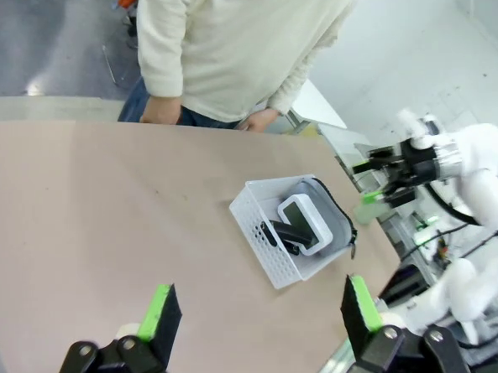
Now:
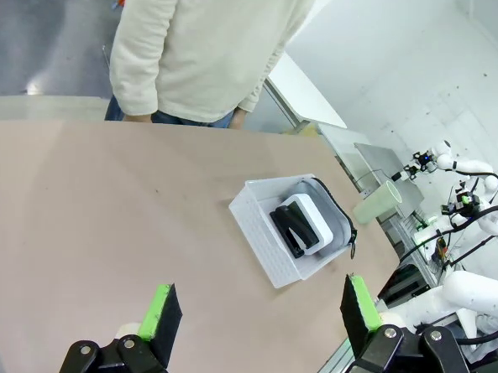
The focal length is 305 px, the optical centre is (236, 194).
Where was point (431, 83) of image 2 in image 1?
[431, 83]
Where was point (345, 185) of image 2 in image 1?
[345, 185]
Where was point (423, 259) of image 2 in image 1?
[424, 259]
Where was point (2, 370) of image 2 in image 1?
[2, 370]
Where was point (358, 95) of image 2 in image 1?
[358, 96]
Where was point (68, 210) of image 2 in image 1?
[68, 211]
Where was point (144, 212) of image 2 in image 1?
[145, 213]
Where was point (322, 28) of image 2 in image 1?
hidden
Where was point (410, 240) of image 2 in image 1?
[410, 240]
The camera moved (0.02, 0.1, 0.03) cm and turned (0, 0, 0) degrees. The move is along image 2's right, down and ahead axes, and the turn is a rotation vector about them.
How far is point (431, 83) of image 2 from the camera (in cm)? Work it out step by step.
Same point in image 1: (431, 83)
Lens distortion: too large to triangulate
Estimated depth ≈ 249.1 cm
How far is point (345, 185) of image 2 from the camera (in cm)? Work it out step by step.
Same point in image 1: (345, 185)
Lens distortion: small
With the camera's turn undone = (345, 185) rotated by (0, 0, 0) degrees = (345, 185)
Shift in x = 345 - 345 = 0 px, too small to triangulate
Estimated depth ≈ 108.7 cm
